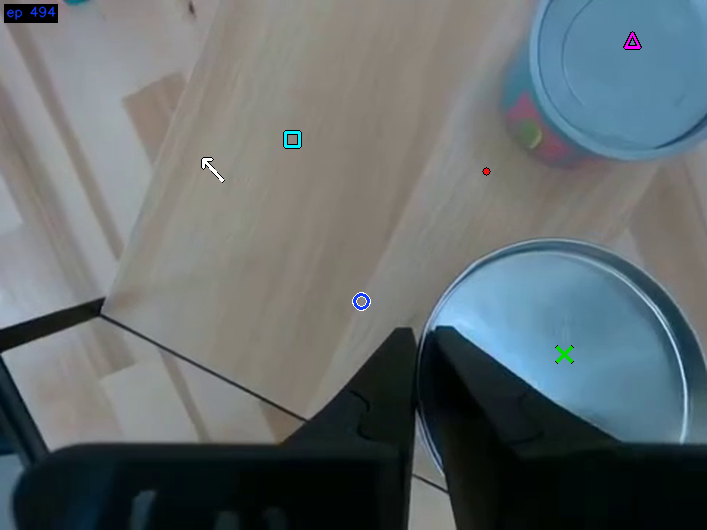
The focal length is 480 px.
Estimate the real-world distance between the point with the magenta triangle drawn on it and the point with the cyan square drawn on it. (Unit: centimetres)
about 13.2 cm
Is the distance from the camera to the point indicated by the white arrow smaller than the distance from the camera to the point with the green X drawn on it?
no
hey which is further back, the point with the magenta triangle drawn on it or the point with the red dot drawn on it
the point with the red dot drawn on it
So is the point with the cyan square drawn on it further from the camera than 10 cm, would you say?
yes
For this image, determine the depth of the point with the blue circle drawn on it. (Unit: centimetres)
about 21.0 cm
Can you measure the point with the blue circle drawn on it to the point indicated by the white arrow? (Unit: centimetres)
about 9.6 cm
